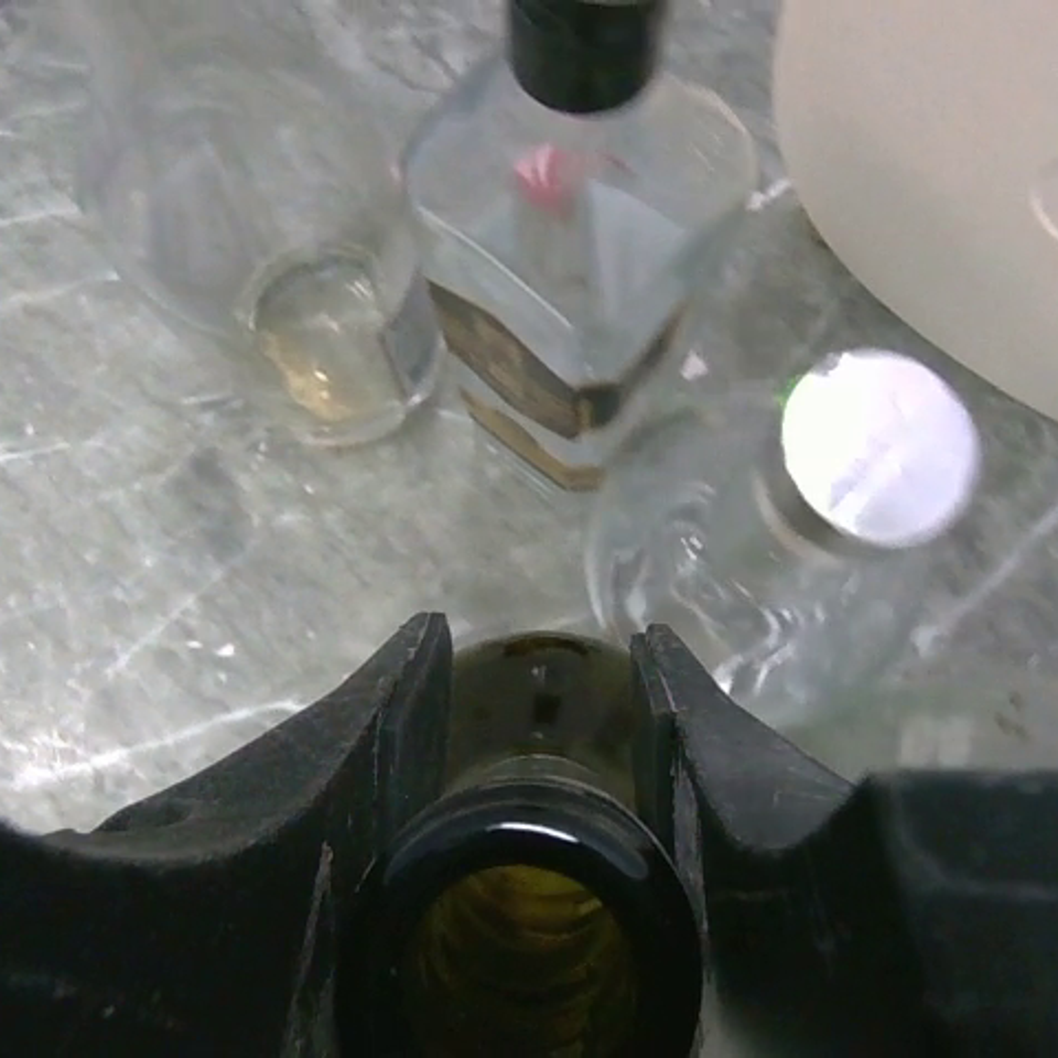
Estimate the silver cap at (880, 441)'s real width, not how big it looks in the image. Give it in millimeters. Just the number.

33

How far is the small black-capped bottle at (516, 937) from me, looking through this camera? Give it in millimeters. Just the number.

89

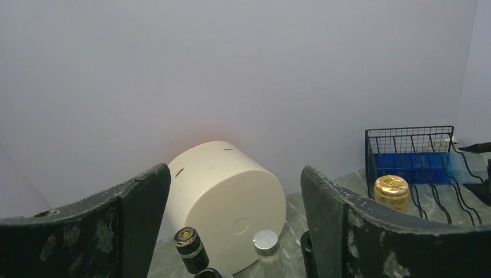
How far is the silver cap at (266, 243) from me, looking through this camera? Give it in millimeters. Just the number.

313

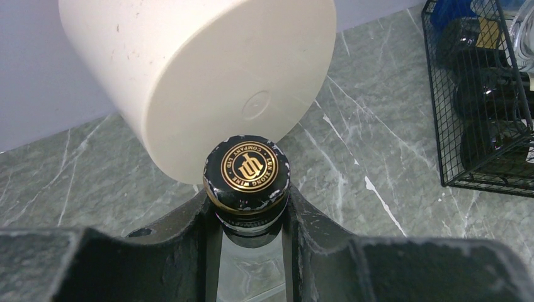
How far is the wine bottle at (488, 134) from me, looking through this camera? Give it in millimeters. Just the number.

327

